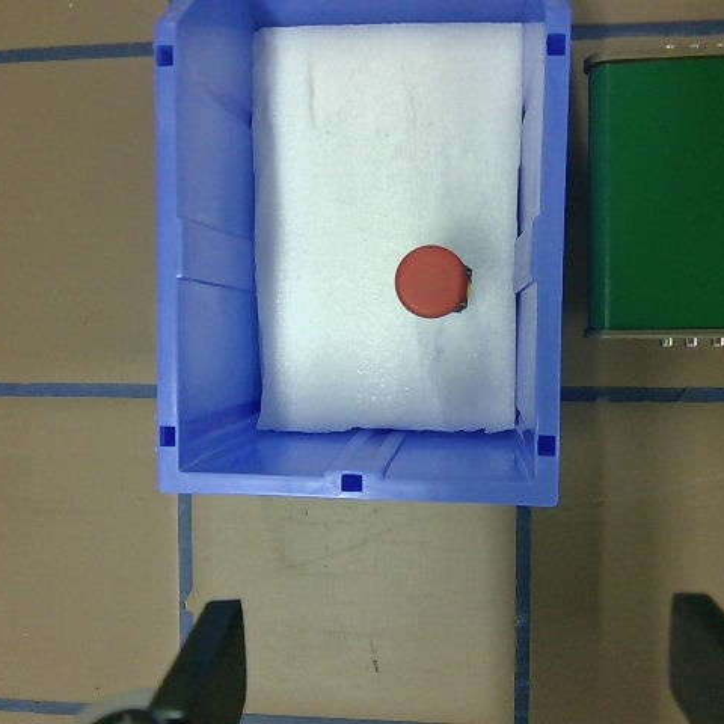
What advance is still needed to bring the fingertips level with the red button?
21.6 cm.
